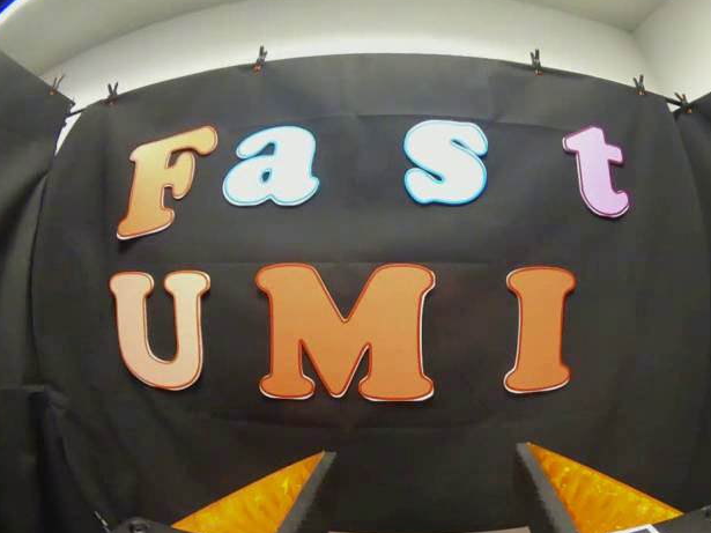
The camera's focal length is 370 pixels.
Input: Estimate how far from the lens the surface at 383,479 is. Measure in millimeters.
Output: 704 millimeters
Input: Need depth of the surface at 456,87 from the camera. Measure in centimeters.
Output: 85.7 centimeters
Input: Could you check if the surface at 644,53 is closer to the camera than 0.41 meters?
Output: No
